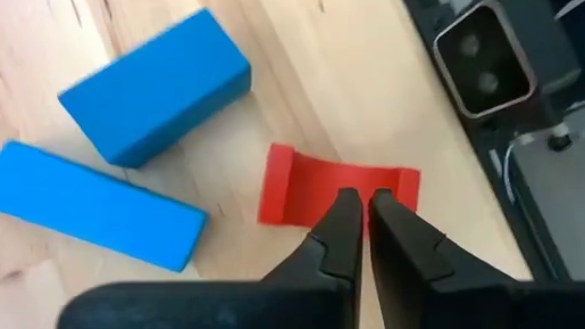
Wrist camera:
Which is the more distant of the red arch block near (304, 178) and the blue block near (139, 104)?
red arch block
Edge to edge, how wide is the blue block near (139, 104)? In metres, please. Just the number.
0.035
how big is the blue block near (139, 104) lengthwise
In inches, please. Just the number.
2.3
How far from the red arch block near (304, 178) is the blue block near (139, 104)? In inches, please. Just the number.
2.7
